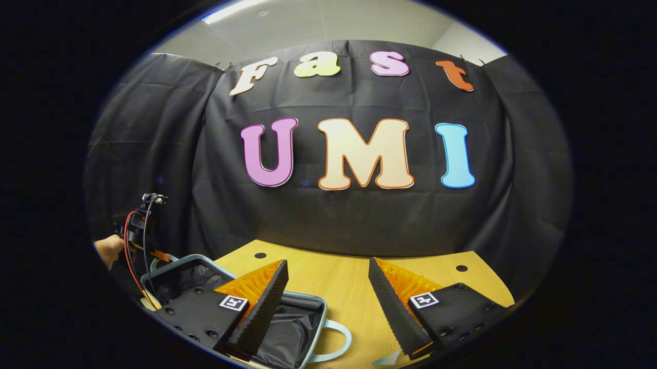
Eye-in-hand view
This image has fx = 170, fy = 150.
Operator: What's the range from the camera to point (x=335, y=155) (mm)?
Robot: roughly 597 millimetres
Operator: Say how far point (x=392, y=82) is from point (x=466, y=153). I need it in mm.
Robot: roughly 483 millimetres
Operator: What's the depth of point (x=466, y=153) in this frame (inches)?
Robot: roughly 19.8 inches
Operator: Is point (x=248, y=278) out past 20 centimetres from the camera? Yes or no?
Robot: no
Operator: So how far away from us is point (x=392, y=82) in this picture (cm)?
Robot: roughly 55.8 centimetres
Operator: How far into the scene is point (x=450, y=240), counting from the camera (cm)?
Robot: roughly 55.7 centimetres
